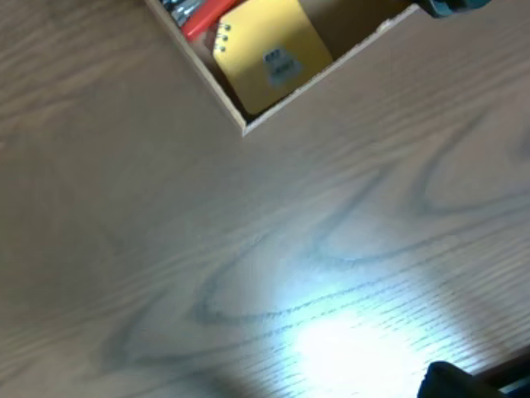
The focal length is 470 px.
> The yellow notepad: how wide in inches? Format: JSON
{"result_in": 3.0}
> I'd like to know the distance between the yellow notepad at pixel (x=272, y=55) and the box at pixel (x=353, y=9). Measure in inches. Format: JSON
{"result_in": 3.0}
